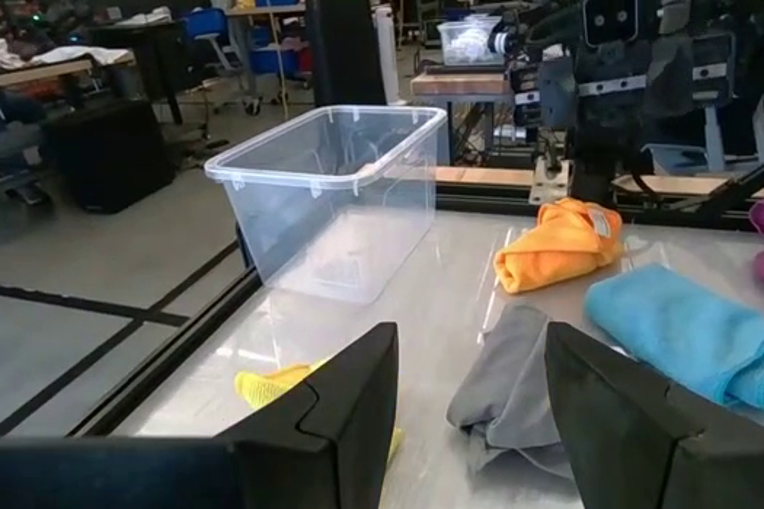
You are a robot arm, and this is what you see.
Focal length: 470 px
### Which thirds line would the orange towel at (x=571, y=245) have to cross the centre of the frame to reach: left or right?
left

### After spinning the image half a turn, is the grey towel at (x=499, y=405) on the right-hand side?
no

